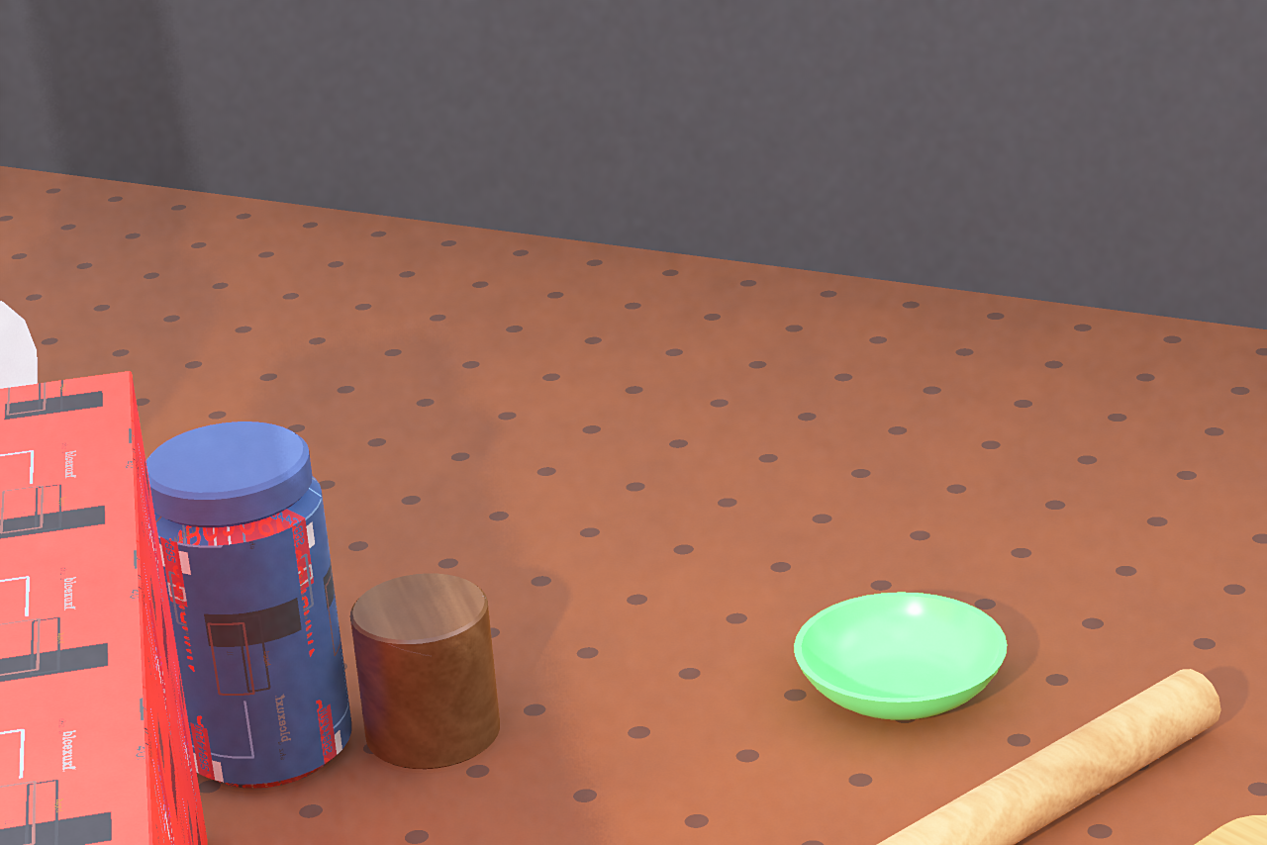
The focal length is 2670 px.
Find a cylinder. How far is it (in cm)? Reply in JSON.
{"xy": [426, 670], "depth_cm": 103.9}
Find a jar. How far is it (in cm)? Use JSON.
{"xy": [250, 602], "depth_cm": 101.3}
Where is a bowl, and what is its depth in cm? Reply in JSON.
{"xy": [900, 654], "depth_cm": 110.8}
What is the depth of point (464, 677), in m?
1.05
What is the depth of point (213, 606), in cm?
101.3
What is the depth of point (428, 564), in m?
1.21
